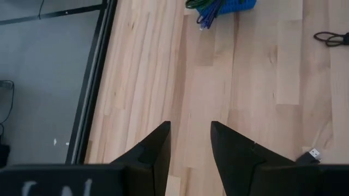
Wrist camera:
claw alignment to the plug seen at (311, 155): 23.6 cm right, 15.0 cm down
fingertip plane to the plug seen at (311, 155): 16.8 cm
